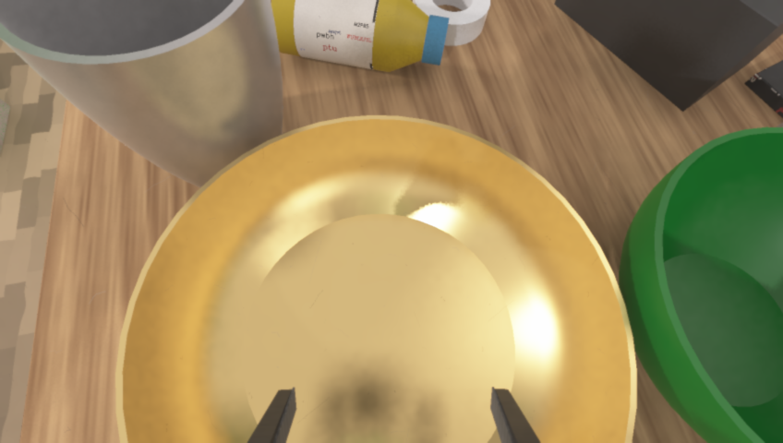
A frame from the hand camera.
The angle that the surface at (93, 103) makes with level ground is 87°.
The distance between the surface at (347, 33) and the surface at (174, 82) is 13.8 cm.
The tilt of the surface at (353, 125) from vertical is 1°.
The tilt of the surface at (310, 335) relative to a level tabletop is 0°.
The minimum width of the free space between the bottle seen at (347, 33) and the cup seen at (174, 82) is 3.3 cm.
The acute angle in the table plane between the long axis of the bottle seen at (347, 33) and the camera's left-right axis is 10°.
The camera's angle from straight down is 24°.
